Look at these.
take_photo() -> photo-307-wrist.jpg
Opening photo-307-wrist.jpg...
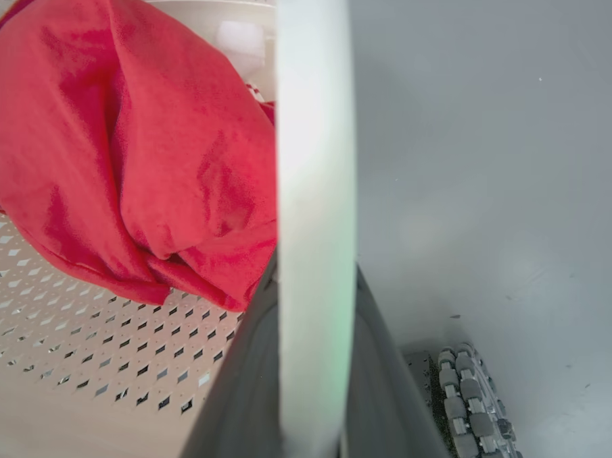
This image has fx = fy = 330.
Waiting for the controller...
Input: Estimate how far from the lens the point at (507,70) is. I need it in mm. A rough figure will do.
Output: 368
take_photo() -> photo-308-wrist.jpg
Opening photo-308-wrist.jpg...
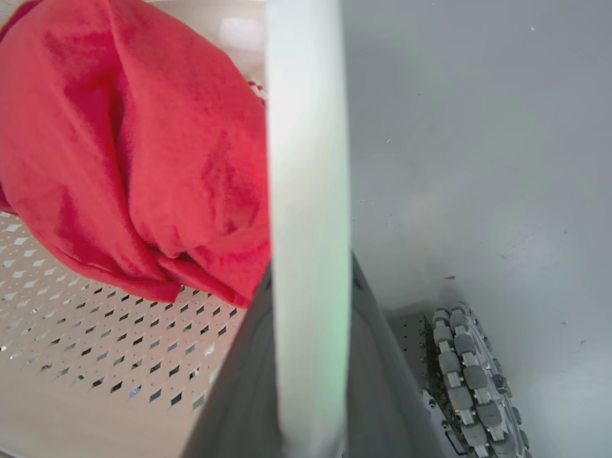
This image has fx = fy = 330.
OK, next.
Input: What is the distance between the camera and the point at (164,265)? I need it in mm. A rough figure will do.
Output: 215
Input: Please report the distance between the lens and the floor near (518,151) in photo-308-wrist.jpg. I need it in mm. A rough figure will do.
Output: 385
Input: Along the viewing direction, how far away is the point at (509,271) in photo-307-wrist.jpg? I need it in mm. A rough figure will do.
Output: 421
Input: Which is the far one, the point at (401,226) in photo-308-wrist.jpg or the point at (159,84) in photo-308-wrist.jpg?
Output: point at (401,226) in photo-308-wrist.jpg
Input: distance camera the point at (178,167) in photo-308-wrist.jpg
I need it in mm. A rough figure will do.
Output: 185
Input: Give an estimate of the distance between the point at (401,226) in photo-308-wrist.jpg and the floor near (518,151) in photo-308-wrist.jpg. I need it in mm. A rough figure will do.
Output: 165
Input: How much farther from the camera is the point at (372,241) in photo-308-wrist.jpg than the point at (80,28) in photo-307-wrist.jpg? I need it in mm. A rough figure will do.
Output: 285
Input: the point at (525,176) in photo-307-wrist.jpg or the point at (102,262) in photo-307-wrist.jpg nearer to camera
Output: point at (102,262) in photo-307-wrist.jpg
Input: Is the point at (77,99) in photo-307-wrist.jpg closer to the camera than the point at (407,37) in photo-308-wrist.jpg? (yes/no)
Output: Yes.
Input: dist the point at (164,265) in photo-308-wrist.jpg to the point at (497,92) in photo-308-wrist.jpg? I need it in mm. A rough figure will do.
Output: 389
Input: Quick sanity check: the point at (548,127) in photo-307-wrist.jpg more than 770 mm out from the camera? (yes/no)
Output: No.
